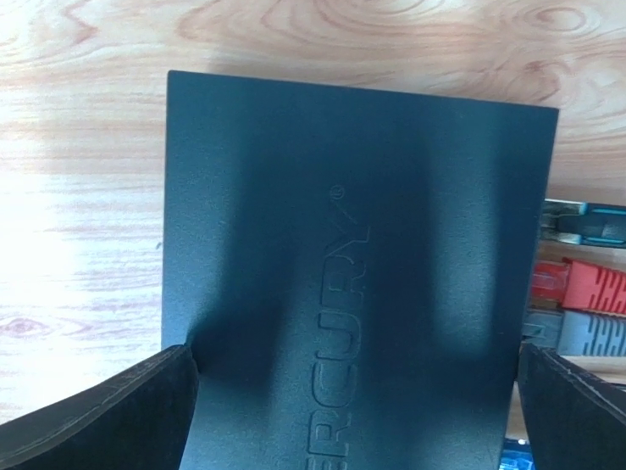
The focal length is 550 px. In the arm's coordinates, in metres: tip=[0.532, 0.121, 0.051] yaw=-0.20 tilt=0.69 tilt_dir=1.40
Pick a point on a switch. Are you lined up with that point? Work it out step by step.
Switch: pixel (341, 324)
Going straight down, the gripper lands at: (353, 360)
Gap right in the picture ~ -0.002 m
Gap up in the picture ~ 0.011 m
Picture right, in the arm's axes = (cos(yaw), sin(yaw)) = (cos(-0.20), sin(-0.20)) = (0.980, -0.199)
Picture up, in the arm's axes = (-sin(yaw), cos(yaw)) = (0.199, 0.980)
Move = gap right * picture right + gap up * picture up = -0.002 * (0.980, -0.199) + 0.011 * (0.199, 0.980) = (0.000, 0.011) m
Target = tip + move = (0.532, 0.121) + (0.000, 0.011) = (0.532, 0.132) m
Length of the move = sqrt(0.000**2 + 0.011**2) = 0.011 m
Lined up (within 0.02 m)? 0.011 < 0.02, so yes
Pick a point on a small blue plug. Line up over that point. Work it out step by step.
Small blue plug: pixel (514, 461)
Going straight down, the gripper lands at: (353, 360)
Gap right in the picture ~ 0.049 m
Gap up in the picture ~ -0.035 m
Picture right, in the arm's axes = (cos(yaw), sin(yaw)) = (cos(-0.20), sin(-0.20)) = (0.980, -0.199)
Picture up, in the arm's axes = (-sin(yaw), cos(yaw)) = (0.199, 0.980)
Move = gap right * picture right + gap up * picture up = 0.049 * (0.980, -0.199) + (-0.035) * (0.199, 0.980) = (0.041, -0.044) m
Target = tip + move = (0.532, 0.121) + (0.041, -0.044) = (0.573, 0.077) m
Length of the move = sqrt(0.041**2 + (-0.044)**2) = 0.060 m
Lined up before the move (within 0.02 m)? 0.060 >= 0.02, so no
